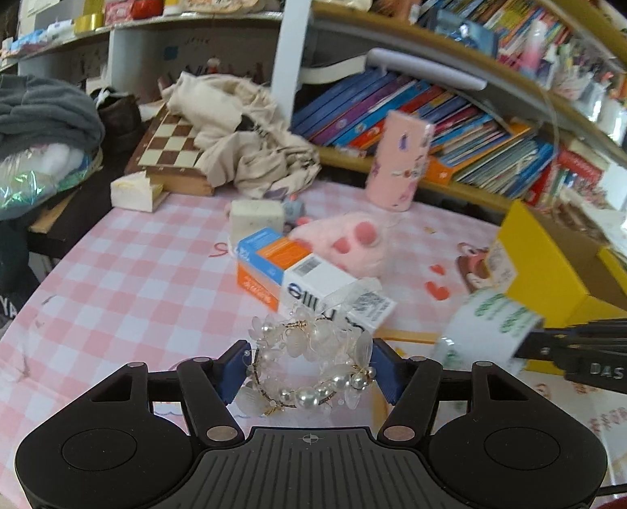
please estimate depth for the pale rectangular block at (256,218)
Report lengths in millimeters. Tell me briefly. Answer: Close to 289 mm.
What distance is the pink-and-white checked tabletop at (129,276) from the camera at, in millimeters? Tell me briefly. Answer: 276 mm, roughly.
Is the spot at pixel (75,227) nearer to the point the photo was taken from than the open yellow cardboard box at (554,276)? (yes/no) Answer: no
Please compute the straight-line distance between the pink-and-white checked tabletop at (129,276) and the pale rectangular block at (256,218). Report lengths in millimeters. Tell me briefly. Answer: Approximately 151 mm.
